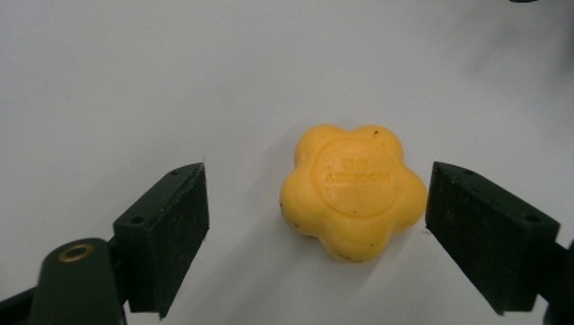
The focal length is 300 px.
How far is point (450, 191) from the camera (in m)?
0.086
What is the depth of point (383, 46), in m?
0.207
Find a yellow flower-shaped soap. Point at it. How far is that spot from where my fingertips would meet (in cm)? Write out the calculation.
Where the fingertips would meet: pixel (312, 182), depth ≈ 11.4 cm
Yellow flower-shaped soap: pixel (354, 192), depth ≈ 12.2 cm
Forward = object depth - fingertip depth = 12.2 - 11.4 = 0.8 cm
Right of the fingertips ≈ 1.8 cm
Down from the fingertips ≈ 0.5 cm
Total distance = sqrt(forward^2 + right^2 + down^2) = sqrt(0.8^2 + 1.8^2 + 0.5^2) = 2.0 cm
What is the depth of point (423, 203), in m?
0.126
